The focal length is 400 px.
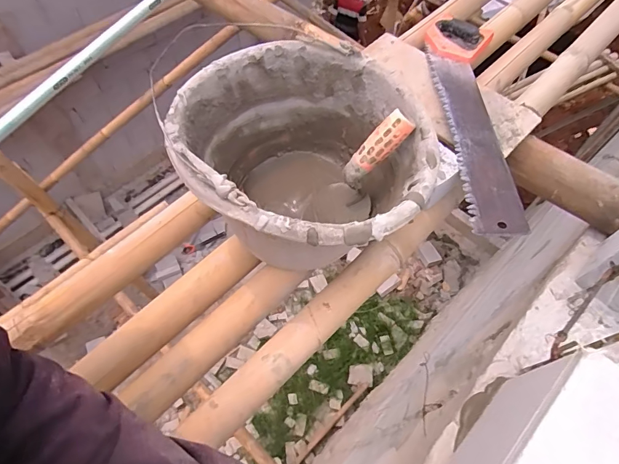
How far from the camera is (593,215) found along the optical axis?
686 millimetres

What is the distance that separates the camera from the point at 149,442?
28.0 centimetres

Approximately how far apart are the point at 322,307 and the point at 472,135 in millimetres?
338

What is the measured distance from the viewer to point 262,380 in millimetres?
482

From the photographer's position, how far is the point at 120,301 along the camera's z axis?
90.4 centimetres

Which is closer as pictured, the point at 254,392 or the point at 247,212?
the point at 247,212

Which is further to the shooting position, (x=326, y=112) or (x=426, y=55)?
(x=426, y=55)

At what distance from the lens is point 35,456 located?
0.792 ft

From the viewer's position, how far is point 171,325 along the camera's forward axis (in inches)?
20.86

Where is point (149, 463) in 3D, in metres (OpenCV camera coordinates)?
(-0.110, 0.158, 0.272)

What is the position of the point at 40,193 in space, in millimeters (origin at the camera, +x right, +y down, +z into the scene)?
(-1670, -239, 2449)

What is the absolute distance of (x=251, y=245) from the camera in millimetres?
492

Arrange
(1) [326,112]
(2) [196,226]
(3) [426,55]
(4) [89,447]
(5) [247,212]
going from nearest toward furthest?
(4) [89,447] < (5) [247,212] < (1) [326,112] < (2) [196,226] < (3) [426,55]

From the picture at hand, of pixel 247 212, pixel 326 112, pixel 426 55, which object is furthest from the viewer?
pixel 426 55

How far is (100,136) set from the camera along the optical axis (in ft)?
7.467

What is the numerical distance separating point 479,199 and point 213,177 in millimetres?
349

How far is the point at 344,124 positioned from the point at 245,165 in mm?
153

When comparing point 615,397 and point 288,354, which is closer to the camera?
point 615,397

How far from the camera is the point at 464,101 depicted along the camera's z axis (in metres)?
0.653

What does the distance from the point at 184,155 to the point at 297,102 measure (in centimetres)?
21.7

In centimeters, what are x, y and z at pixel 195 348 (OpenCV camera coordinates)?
(-14.3, 14.6, 50.1)

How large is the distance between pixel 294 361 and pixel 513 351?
1.143 feet

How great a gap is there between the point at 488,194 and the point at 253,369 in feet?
1.225
